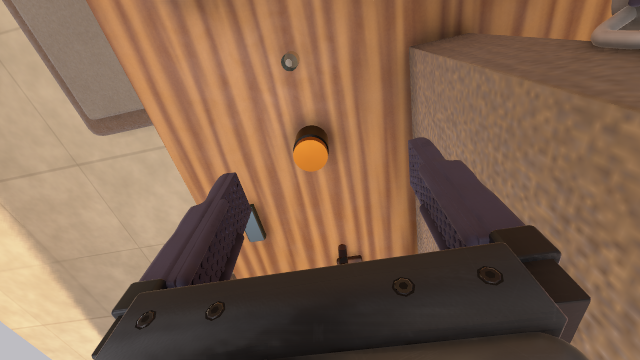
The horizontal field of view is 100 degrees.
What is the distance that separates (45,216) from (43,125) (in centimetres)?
61.8

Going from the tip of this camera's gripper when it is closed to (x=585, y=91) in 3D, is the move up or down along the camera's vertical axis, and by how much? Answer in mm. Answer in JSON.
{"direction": "up", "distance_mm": 44}

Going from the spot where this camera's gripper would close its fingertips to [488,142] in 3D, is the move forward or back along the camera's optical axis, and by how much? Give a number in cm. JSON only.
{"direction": "forward", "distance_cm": 8.0}

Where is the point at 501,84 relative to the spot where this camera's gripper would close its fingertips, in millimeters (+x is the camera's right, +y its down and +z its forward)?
(133, -70, 48)

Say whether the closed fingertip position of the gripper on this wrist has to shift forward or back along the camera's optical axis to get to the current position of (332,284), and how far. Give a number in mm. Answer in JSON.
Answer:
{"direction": "back", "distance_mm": 91}

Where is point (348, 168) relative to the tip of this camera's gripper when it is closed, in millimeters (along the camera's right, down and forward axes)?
(53, -21, 366)

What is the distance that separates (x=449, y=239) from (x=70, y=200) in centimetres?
203.2

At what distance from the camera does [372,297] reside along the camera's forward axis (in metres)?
0.057

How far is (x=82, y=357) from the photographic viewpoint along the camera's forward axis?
2365 mm

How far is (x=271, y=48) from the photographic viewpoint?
1.362 feet

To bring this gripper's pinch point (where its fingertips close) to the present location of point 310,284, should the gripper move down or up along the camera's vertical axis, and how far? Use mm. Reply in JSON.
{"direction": "down", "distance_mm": 26}

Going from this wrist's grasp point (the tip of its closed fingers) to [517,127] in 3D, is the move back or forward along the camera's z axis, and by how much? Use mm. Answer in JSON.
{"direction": "forward", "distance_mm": 38}

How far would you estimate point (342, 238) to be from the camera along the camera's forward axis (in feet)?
1.998

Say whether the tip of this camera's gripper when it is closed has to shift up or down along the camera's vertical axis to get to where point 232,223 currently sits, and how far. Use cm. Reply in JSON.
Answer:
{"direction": "down", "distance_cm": 2.3}

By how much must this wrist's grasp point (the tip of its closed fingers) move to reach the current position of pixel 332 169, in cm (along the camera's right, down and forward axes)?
(2.2, -1.9, 36.7)

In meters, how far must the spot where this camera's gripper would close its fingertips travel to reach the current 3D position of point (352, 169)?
0.372

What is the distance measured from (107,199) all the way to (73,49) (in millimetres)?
826

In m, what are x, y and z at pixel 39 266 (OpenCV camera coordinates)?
(-1.865, 0.575, 1.789)

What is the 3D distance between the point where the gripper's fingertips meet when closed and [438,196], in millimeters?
69

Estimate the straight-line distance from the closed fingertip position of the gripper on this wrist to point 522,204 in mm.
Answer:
159
